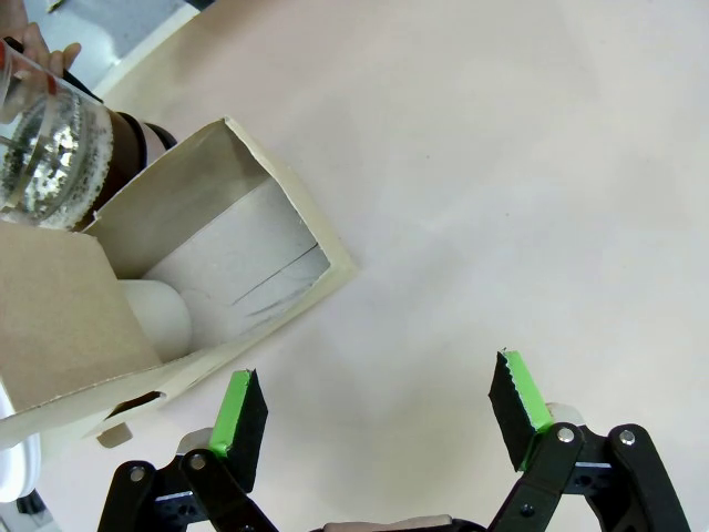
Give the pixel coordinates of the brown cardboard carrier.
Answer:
[212,261]

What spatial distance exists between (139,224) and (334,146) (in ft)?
0.422

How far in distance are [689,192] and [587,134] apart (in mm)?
92

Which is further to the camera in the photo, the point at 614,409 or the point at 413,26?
the point at 413,26

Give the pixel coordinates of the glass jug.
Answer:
[55,150]

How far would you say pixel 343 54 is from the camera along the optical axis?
25.2 centimetres

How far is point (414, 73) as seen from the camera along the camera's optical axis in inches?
9.61

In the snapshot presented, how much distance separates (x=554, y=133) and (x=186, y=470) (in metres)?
0.263

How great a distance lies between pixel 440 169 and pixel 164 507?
0.223 meters

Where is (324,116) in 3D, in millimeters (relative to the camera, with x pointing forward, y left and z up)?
(251, 20, 102)

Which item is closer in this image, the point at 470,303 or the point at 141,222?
the point at 141,222

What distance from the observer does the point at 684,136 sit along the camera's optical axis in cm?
21.3

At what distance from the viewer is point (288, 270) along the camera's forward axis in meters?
0.249

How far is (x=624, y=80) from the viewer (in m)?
0.222

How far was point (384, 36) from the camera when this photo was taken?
0.815 feet

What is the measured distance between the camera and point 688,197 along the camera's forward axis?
211 mm

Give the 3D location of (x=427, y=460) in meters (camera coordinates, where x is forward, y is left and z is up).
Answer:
(0.230, -0.046, -0.118)

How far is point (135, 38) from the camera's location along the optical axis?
134.3cm

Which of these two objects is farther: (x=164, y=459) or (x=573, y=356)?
(x=164, y=459)
